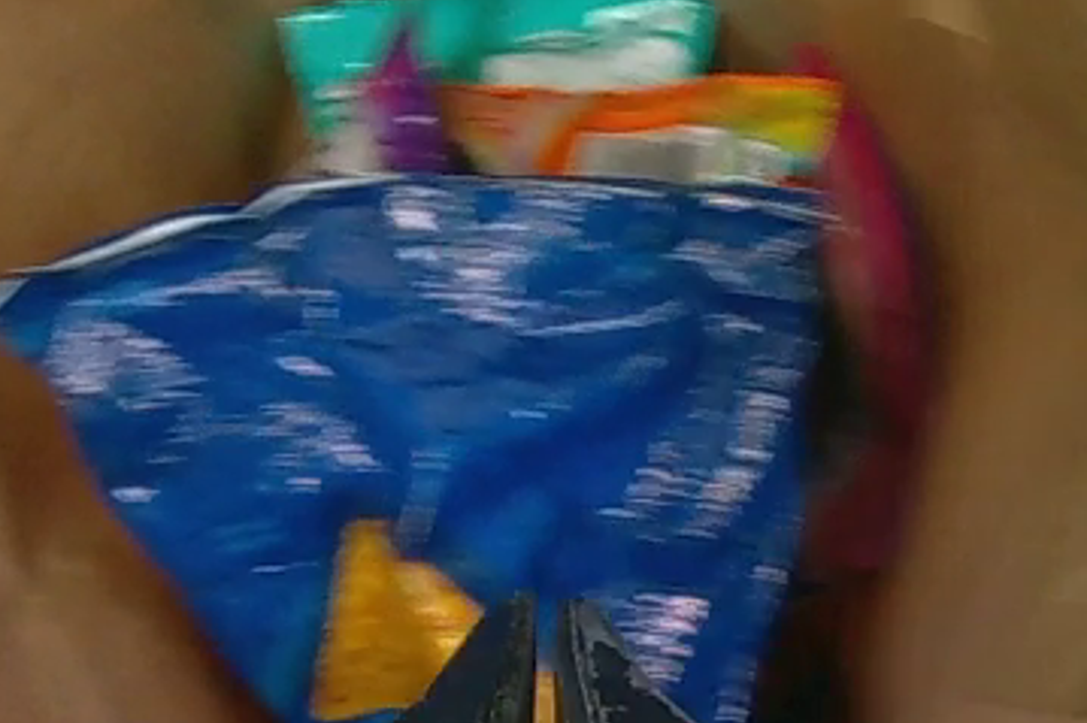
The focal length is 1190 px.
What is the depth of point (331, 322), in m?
0.23
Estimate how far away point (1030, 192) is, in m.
0.20
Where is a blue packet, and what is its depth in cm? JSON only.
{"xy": [479, 376], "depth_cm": 22.1}
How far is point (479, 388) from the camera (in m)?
0.22
